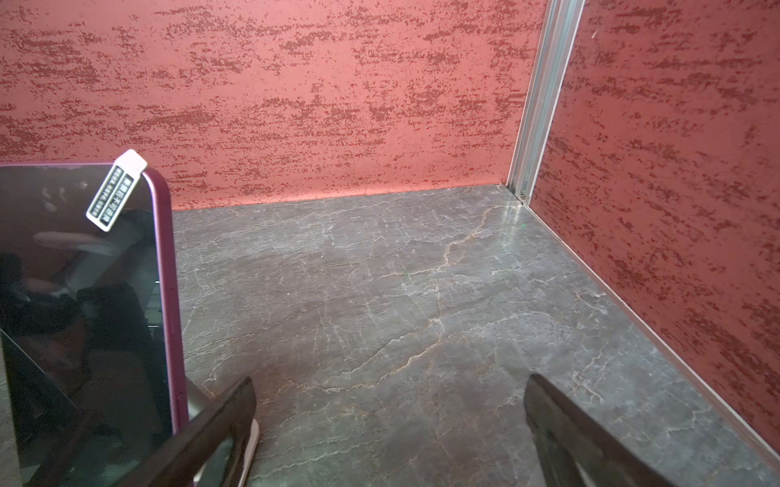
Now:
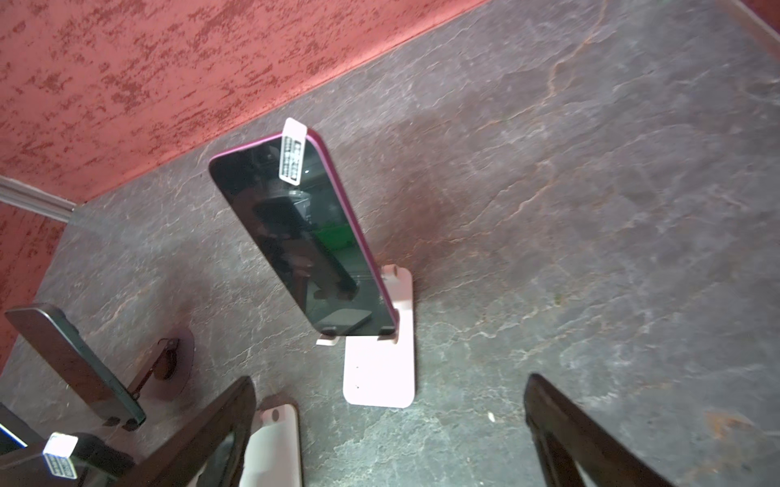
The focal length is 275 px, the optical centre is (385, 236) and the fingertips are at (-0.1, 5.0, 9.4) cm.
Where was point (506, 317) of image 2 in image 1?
out of view
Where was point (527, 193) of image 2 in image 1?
[417, 347]
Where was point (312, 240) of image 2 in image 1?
[91, 320]
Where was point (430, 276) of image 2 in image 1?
[285, 437]
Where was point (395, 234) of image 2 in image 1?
[260, 369]
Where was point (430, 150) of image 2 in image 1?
[332, 284]
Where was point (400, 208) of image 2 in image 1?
[279, 338]
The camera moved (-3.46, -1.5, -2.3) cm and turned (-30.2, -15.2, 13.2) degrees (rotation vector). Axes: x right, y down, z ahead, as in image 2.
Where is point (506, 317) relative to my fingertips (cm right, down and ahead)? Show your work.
Match in image 1: out of view, so can't triangulate
Depth by eye ~ 22.1 cm
Right of the camera ~ 9.8 cm
Down from the camera ~ 6.1 cm
From the fingertips = (right, down, depth) - fingertips = (9.8, 6.1, 22.1) - (-0.1, 5.0, 9.4) = (9.9, 1.1, 12.7) cm
Between the fingers? no
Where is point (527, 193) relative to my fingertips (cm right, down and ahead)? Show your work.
Match in image 1: (417, 347)
Lens distortion: small
Corrected for the turn = (417, 347) rotated by (30.2, 15.2, -13.2) degrees = (500, 180)
Disparity in x = 500 - 527 = -27 px
Pixels from centre = 500 - 385 = 115 px
Depth = (focal length * move right - pixels from centre * move ahead) / disparity = (275 * (-3.46) - 115 * (-2.3)) / (-27) = (-951.5 - (-264.5)) / (-27) = -687 / (-27) = 25.4 cm
Right of the camera ~ 13.1 cm
Down from the camera ~ -3.7 cm
From the fingertips = (right, down, depth) - fingertips = (13.1, -3.7, 25.4) - (-0.1, 5.0, 9.4) = (13.2, -8.7, 16.0) cm
Between the fingers? no
